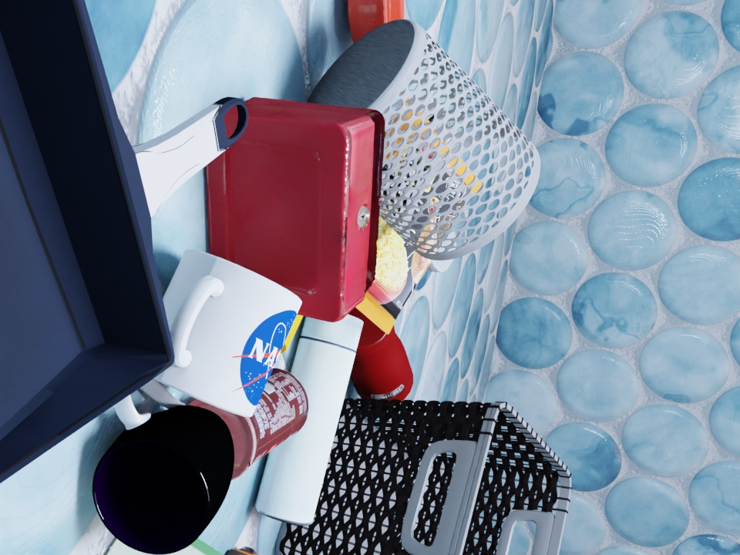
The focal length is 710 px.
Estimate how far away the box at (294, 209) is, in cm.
55.8
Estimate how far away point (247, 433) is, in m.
0.584
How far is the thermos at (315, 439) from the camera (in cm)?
77.7
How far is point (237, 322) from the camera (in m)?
0.443
